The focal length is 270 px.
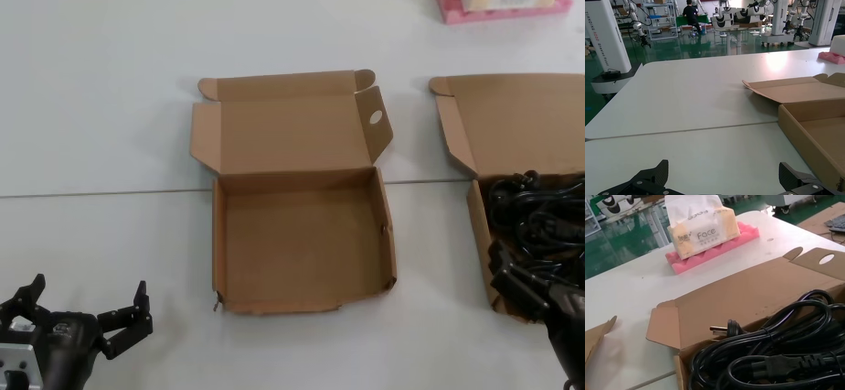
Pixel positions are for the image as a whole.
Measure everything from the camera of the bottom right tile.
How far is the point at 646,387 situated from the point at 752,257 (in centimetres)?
36.2

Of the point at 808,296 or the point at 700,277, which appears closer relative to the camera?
the point at 808,296

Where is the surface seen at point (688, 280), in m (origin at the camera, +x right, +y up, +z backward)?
(-0.063, 0.028, -0.619)

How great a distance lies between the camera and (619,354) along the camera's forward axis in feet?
1.522

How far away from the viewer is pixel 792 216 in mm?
2435

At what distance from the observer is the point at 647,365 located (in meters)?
0.416

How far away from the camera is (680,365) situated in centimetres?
31.8

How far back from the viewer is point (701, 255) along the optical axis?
65.6 cm

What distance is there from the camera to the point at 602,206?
76.33 inches

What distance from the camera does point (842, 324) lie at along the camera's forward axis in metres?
0.334

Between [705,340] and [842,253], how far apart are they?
24.3cm

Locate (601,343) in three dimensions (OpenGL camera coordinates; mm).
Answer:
(-228, -103, -514)

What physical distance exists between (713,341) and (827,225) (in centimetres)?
132.3

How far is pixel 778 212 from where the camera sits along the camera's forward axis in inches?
103.86

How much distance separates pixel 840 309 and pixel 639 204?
1922 mm

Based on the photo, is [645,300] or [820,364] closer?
[820,364]

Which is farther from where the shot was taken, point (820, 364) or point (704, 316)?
point (704, 316)
